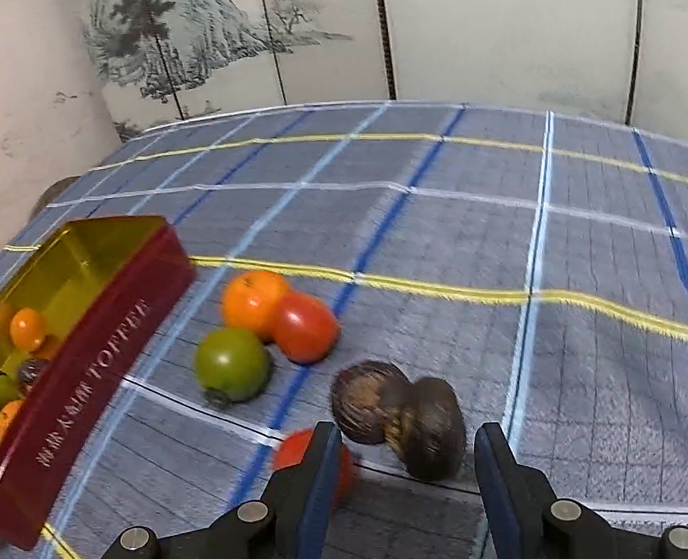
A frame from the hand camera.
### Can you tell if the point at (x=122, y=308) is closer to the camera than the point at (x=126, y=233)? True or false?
True

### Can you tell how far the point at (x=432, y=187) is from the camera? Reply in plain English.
Looks like 31.2 cm.

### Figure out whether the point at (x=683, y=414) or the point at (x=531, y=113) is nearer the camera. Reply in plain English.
Going with the point at (x=683, y=414).

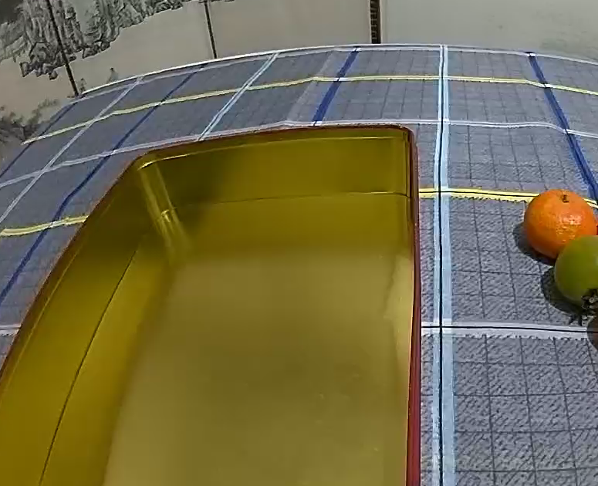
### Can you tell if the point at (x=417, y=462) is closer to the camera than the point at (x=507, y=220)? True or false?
True

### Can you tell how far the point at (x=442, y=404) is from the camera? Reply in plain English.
Looks like 17.5 cm.

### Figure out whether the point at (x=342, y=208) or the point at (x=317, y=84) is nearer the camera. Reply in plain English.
Going with the point at (x=342, y=208).

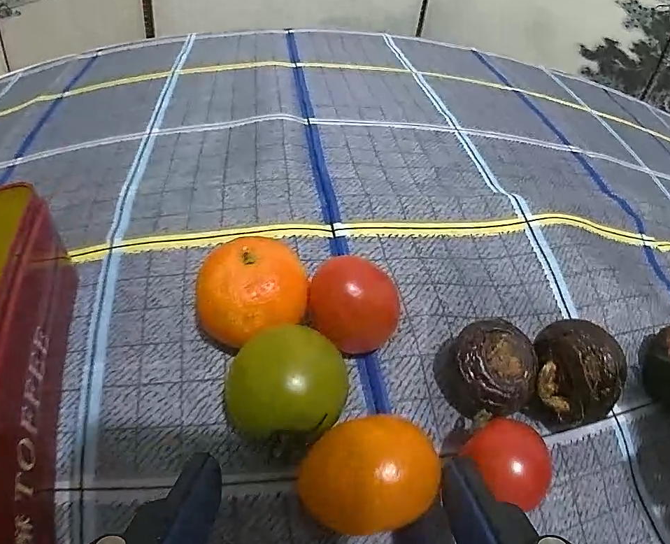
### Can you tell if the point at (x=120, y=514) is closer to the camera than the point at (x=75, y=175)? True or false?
True

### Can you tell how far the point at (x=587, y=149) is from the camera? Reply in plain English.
Looks like 31.3 cm.

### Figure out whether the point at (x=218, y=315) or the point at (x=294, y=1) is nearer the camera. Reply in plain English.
Going with the point at (x=218, y=315).

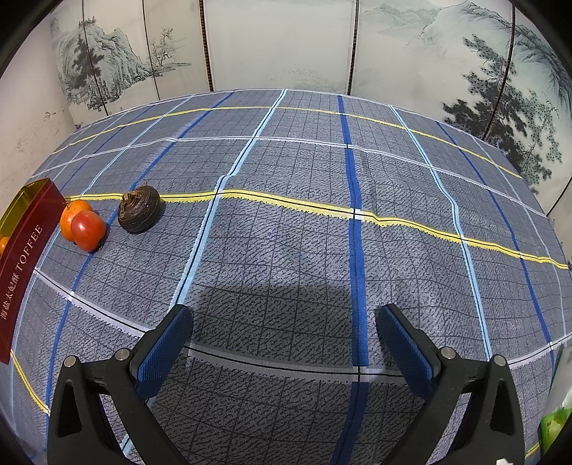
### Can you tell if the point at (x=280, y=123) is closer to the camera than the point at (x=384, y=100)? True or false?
True

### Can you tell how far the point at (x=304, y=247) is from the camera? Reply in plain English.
Looks like 13.6 cm.

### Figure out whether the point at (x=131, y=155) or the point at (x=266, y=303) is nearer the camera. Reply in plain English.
Going with the point at (x=266, y=303).

